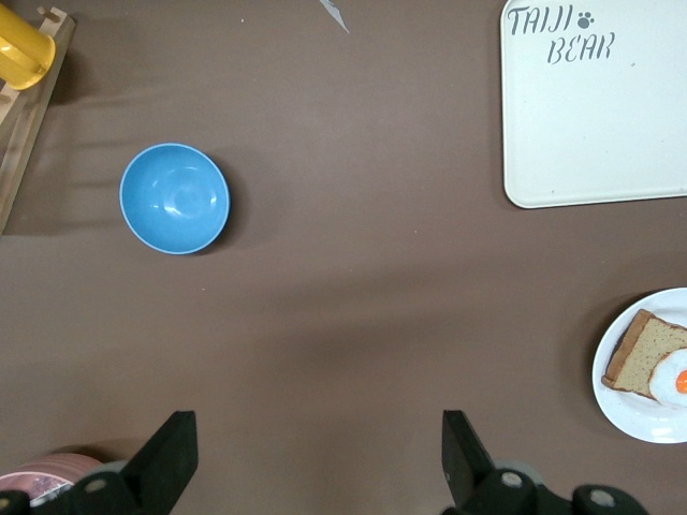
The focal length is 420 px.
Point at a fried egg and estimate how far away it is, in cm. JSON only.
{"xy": [669, 376], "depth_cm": 55.4}
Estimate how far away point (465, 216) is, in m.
0.554
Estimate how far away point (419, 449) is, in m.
0.608
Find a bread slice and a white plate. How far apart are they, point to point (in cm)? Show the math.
Bread slice: at (649, 338), depth ≈ 53.8 cm
White plate: at (638, 415), depth ≈ 57.4 cm
Offset in the image plane ≈ 11.5 cm
Depth offset = 57.4 - 53.8 = 3.6 cm
Total distance = sqrt(offset in the image plane^2 + depth offset^2) = sqrt(11.5^2 + 3.6^2) = 12.1 cm
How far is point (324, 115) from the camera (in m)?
0.537
